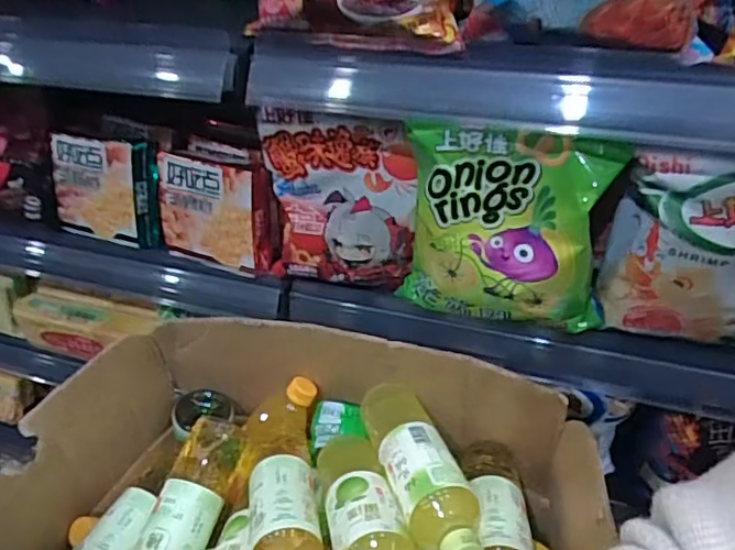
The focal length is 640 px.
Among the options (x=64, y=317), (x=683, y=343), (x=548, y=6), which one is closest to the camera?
(x=548, y=6)

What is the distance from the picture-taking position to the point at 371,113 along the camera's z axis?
0.49 meters

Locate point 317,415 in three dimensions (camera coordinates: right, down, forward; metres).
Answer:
(-0.053, 0.148, 0.670)

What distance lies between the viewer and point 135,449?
2.333 ft

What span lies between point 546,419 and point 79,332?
61.8cm

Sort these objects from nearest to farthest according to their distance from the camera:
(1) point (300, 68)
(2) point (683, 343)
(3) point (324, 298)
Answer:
(1) point (300, 68)
(2) point (683, 343)
(3) point (324, 298)

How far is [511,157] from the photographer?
483 mm

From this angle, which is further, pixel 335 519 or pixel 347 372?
pixel 347 372

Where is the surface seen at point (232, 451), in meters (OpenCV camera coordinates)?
(-0.145, 0.190, 0.682)

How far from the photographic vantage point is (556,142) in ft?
1.50

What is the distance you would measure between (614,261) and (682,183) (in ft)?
0.33

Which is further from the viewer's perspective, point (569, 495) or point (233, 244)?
point (233, 244)

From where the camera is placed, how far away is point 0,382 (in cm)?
108.7

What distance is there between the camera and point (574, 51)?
17.06 inches

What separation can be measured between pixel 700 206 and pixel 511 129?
0.502ft

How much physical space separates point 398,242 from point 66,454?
1.246 feet

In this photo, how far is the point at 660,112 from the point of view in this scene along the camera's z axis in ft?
1.40

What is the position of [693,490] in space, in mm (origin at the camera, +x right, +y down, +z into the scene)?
(138, 91, 268)

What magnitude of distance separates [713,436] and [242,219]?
500mm

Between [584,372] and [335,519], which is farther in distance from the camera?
[584,372]

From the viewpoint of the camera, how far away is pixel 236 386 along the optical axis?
2.385 ft

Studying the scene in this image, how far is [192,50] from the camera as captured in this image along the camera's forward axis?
0.54 meters

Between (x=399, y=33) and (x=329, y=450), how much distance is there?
0.38 meters
